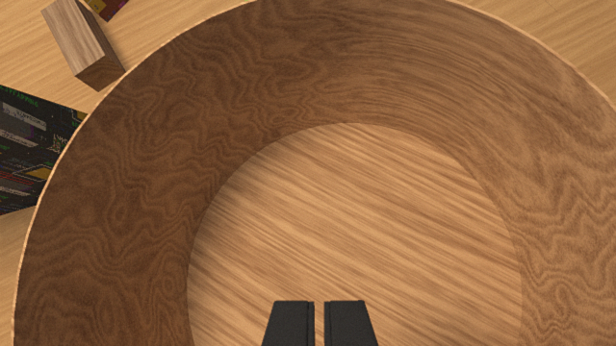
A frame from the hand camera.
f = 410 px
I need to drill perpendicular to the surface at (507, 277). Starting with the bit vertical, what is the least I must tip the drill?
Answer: 0°.
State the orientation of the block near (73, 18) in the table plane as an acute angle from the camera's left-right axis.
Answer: 56°.
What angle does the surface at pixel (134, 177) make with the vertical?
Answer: 3°.
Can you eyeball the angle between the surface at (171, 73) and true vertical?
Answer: 1°.
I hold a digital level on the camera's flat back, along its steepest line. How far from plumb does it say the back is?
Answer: 72°.
